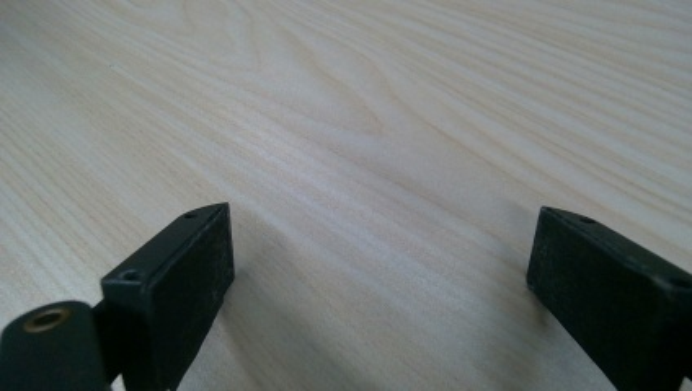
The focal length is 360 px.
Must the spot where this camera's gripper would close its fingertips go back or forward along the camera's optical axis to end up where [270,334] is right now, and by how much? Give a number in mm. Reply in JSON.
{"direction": "back", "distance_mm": 18}

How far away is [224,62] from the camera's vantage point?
0.142 m

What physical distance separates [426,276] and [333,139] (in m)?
0.056

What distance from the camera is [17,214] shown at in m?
0.111

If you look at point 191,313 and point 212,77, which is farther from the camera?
point 212,77

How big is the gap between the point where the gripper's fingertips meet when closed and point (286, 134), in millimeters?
44

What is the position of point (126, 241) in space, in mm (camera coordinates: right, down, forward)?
(-66, 14, 107)

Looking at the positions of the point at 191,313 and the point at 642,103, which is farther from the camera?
the point at 642,103

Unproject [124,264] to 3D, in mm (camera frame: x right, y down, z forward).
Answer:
(-38, 12, 61)

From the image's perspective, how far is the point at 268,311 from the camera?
0.097m

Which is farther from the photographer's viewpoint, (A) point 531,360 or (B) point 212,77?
(B) point 212,77

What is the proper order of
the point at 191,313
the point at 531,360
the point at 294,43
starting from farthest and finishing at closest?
the point at 294,43 > the point at 531,360 > the point at 191,313

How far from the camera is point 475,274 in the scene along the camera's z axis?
102mm

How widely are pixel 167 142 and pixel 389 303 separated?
0.093 metres

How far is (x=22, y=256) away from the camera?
104 mm

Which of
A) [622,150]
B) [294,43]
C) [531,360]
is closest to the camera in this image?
[531,360]

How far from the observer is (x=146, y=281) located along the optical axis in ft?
0.187

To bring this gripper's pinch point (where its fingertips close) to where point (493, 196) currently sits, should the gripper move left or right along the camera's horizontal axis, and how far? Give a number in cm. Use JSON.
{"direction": "right", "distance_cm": 3.9}

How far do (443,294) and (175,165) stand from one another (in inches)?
3.75

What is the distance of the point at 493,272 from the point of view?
0.102 m

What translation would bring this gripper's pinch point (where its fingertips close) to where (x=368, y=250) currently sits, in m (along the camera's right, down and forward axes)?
(-0.002, 0.008, -0.007)

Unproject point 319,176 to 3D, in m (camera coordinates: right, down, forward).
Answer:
(-0.008, -0.007, 0.117)

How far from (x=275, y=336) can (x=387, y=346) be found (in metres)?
0.030

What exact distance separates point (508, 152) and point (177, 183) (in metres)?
0.112

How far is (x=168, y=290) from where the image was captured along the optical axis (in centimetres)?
6.2

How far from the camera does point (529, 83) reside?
0.136 meters
